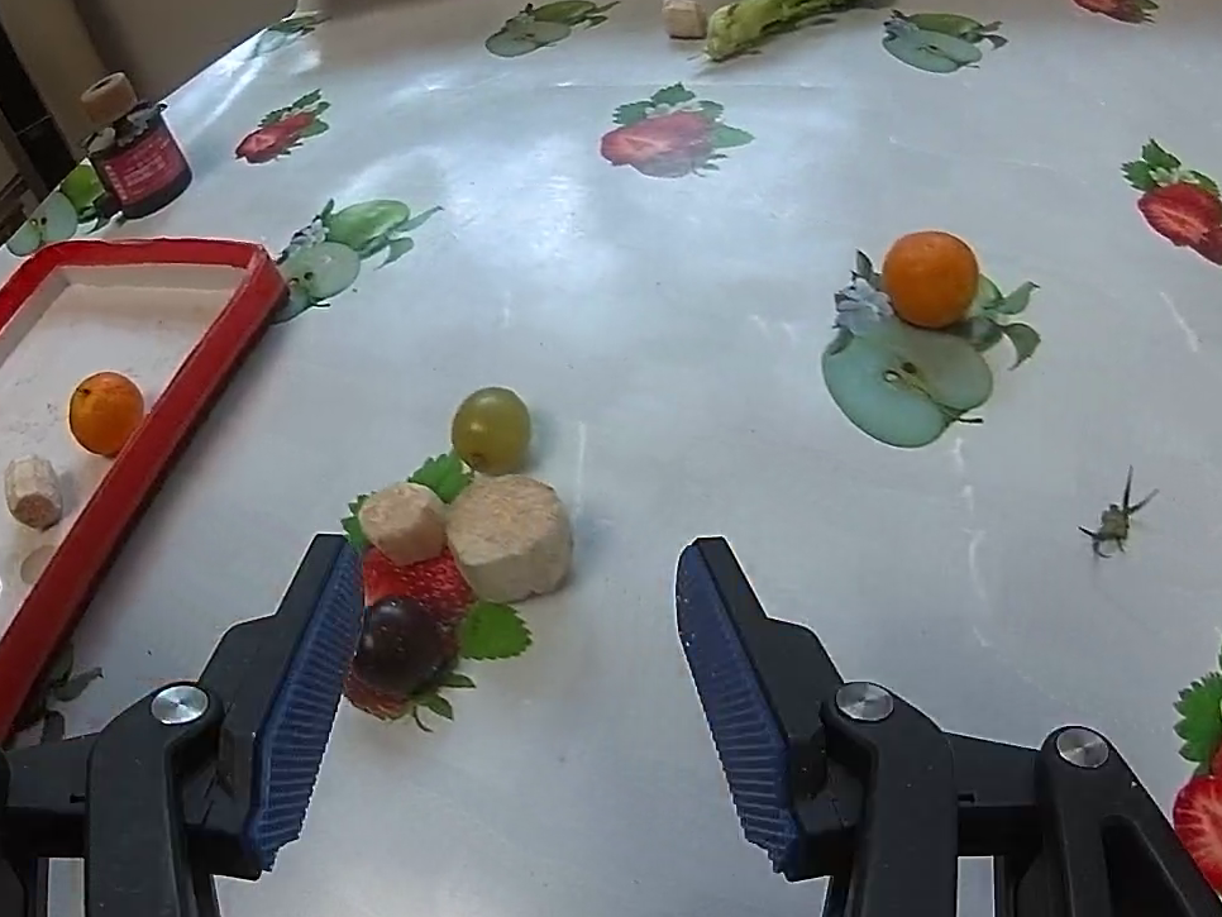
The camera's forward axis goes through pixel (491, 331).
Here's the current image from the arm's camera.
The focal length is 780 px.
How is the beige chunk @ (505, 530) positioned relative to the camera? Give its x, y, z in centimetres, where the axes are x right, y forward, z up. [-0.3, 20.8, -4.8]
